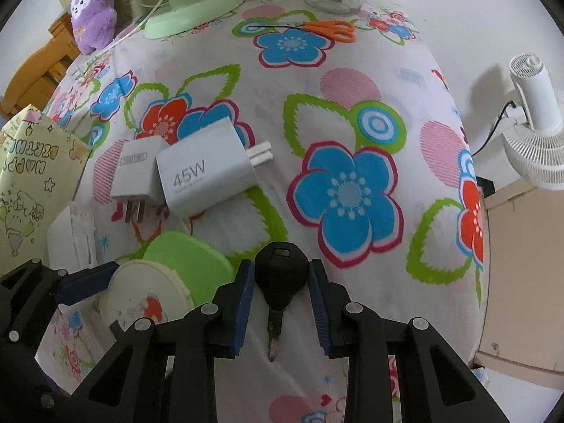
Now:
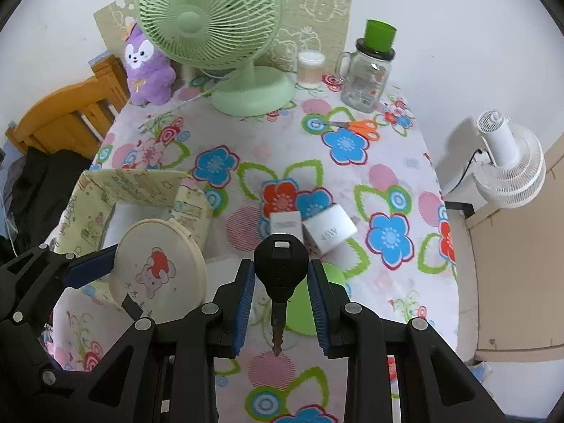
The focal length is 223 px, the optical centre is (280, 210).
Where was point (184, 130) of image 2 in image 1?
[107, 66]
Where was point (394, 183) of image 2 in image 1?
[372, 97]
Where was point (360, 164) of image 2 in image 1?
[309, 67]
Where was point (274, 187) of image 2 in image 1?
[159, 109]
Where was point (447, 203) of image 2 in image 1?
hidden
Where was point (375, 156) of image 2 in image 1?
[341, 58]
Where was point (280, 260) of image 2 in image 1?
moved
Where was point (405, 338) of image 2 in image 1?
on the gripper
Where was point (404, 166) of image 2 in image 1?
[395, 77]
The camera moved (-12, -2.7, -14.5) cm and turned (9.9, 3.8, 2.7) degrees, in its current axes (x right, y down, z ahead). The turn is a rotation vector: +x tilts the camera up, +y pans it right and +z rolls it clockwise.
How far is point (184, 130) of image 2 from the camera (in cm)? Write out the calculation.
In image 1: (107, 66)
Lens distortion: too large to triangulate
Estimated depth ≈ 37.7 cm
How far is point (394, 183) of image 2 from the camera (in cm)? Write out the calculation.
In image 1: (372, 97)
Lens distortion: too large to triangulate
Estimated depth ≈ 32.5 cm
